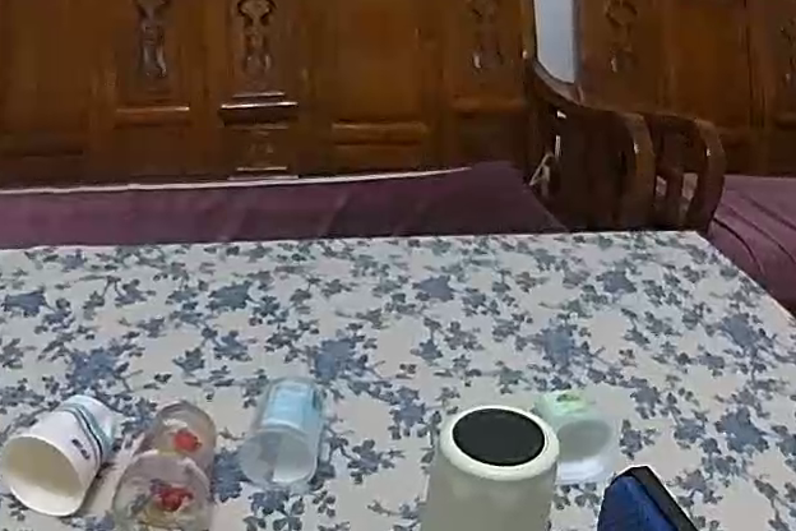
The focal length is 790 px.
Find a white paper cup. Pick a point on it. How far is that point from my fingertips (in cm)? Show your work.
Where the fingertips would meet: at (286, 464), depth ~ 13.1 cm
White paper cup: at (50, 466), depth ~ 54.9 cm
Forward = object depth - fingertip depth = 54.9 - 13.1 = 41.8 cm
Right of the fingertips ~ -17.6 cm
Down from the fingertips ~ 11.8 cm
Distance = sqrt(forward**2 + right**2 + down**2) = sqrt(41.8**2 + (-17.6)**2 + 11.8**2) = 46.9 cm
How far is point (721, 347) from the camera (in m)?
0.748
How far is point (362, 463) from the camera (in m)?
0.614
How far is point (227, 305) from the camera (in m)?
0.871
